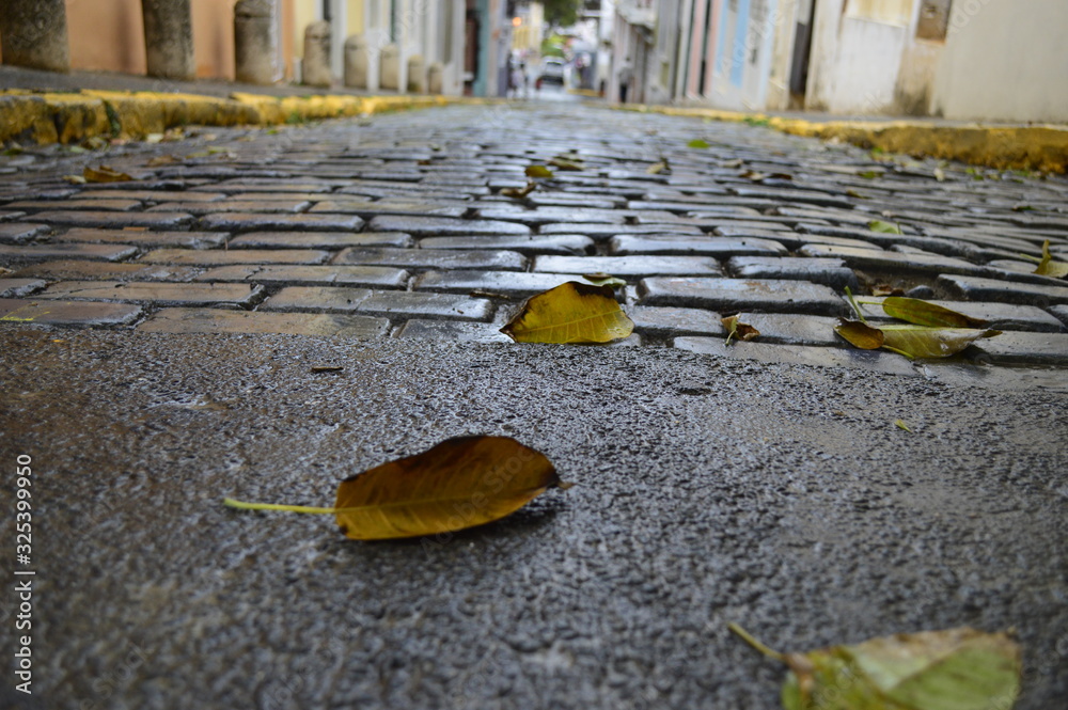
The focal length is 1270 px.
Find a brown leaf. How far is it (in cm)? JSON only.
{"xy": [570, 316], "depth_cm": 98.8}
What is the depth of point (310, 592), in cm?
62.9
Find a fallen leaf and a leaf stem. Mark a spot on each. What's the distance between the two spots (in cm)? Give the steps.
Fallen leaf: pixel (435, 490), depth: about 67.7 cm
Leaf stem: pixel (275, 507), depth: about 68.9 cm
Offset across the image: about 8.8 cm
Depth offset = 68.9 - 67.7 = 1.2 cm
Distance = sqrt(offset across the image^2 + depth offset^2) = sqrt(8.8^2 + 1.2^2) = 8.9 cm
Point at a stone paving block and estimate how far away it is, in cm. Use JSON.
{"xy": [262, 324], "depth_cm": 99.3}
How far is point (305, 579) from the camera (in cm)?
63.7
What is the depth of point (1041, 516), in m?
0.710
